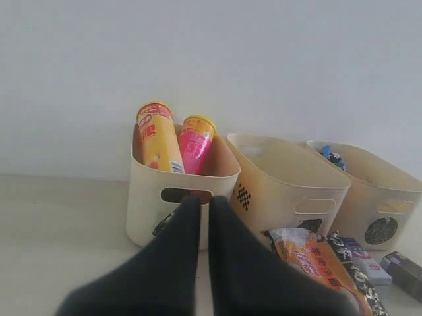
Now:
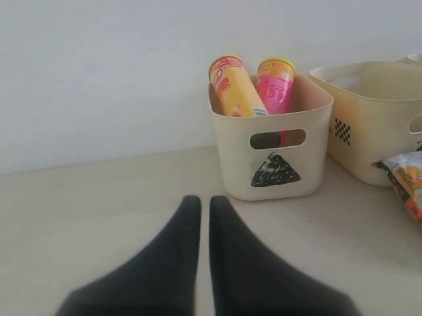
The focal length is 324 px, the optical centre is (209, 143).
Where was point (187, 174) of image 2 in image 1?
[91, 208]
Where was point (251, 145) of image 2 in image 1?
[161, 197]
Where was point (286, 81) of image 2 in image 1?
[206, 139]
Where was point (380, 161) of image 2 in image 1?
[267, 231]
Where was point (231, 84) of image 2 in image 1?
[156, 132]
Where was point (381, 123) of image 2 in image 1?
[274, 199]
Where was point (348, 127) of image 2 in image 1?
[249, 195]
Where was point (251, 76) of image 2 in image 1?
[176, 127]
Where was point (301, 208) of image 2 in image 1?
hidden
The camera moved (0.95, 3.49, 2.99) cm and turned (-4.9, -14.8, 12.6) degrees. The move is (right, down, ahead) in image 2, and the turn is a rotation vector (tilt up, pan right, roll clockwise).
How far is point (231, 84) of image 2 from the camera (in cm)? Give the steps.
In image 1: (156, 132)
Lens distortion: small
Without the rotation = (156, 132) rotated by (4.9, 14.8, -12.6) degrees = (235, 107)
Shift in y = 107 − 84 = 23 px
Pixels from centre = 107 − 143 = -36 px
Depth = (focal length × move down − pixels from centre × move ahead) / shift = (324 × 3.49 − (-36) × 2.99) / 23 = (1130.76 − (-107.64)) / 23 = 1238.4 / 23 = 53.8 cm
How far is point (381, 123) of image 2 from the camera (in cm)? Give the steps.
In image 1: (274, 199)
Lens distortion: small
Without the rotation = (274, 199) rotated by (4.9, 14.8, -12.6) degrees = (375, 148)
Shift in y = 148 − 123 = 25 px
Pixels from centre = 148 − 143 = 5 px
Depth = (focal length × move down − pixels from centre × move ahead) / shift = (324 × 3.49 − 5 × 2.99) / 25 = (1130.76 − 14.95) / 25 = 1115.81 / 25 = 44.6 cm
